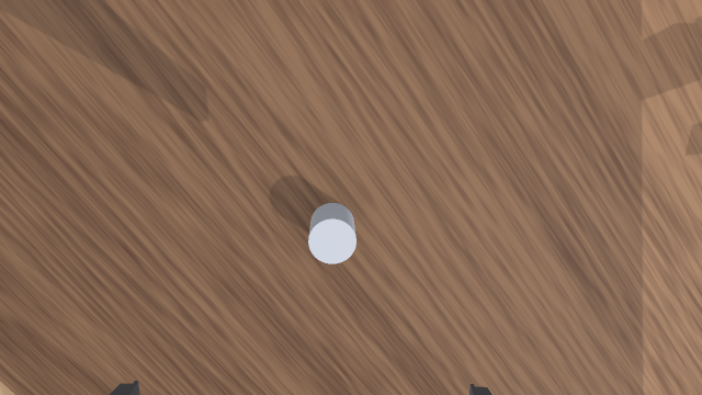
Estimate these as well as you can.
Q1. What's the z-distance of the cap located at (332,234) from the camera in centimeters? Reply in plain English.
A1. It's roughly 19.7 centimeters from the lens.

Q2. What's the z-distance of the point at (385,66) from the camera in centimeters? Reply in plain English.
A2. It's roughly 20.1 centimeters from the lens.

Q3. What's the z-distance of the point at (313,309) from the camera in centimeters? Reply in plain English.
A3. It's roughly 22.9 centimeters from the lens.

